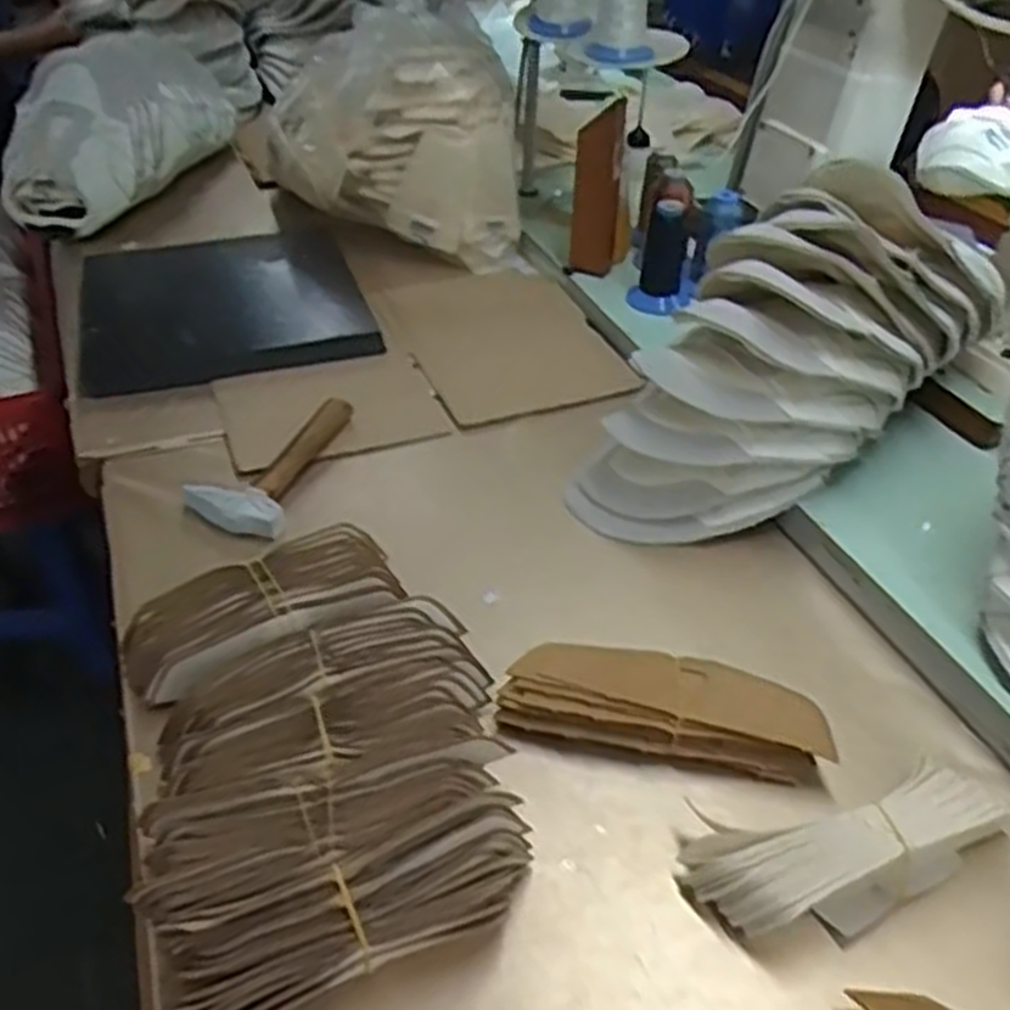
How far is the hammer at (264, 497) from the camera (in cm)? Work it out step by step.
Edge pixels: (186, 508), (352, 408)
True size across the line of sight ≈ 17.6 cm
Size in the image = sqrt((352 - 186)^2 + (508 - 408)^2) = 194 px
Focal length ≈ 970 px
Depth = focal length * true size / size in the image = 970 * 17.6 / 194 = 88.0 cm
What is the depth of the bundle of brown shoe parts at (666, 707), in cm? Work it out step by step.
Edge pixels: (502, 685), (837, 752)
True size across the line of sight ≈ 22.6 cm
Size in the image = sqrt((837 - 502)^2 + (752 - 685)^2) = 342 px
Depth = focal length * true size / size in the image = 970 * 22.6 / 342 = 64.1 cm
